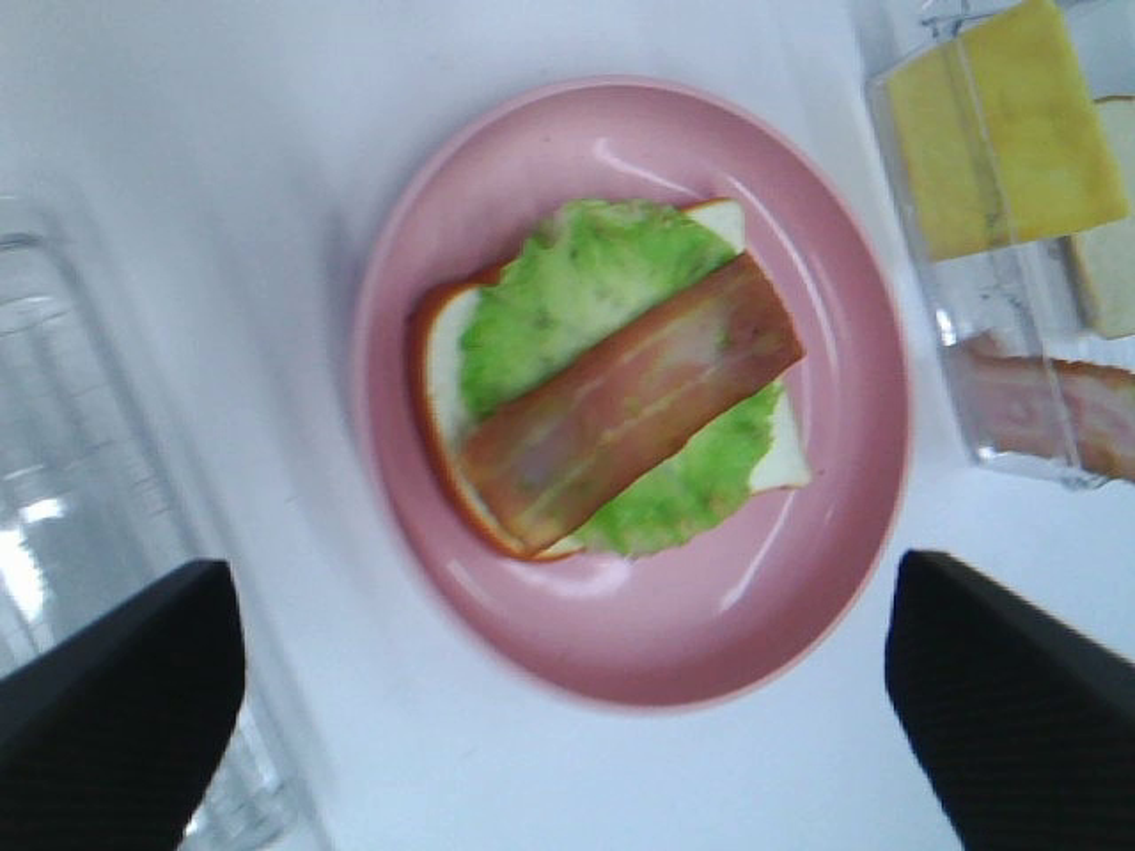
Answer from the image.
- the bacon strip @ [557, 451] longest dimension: 120 mm
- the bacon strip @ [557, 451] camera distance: 268 mm
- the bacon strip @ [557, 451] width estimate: 44 mm
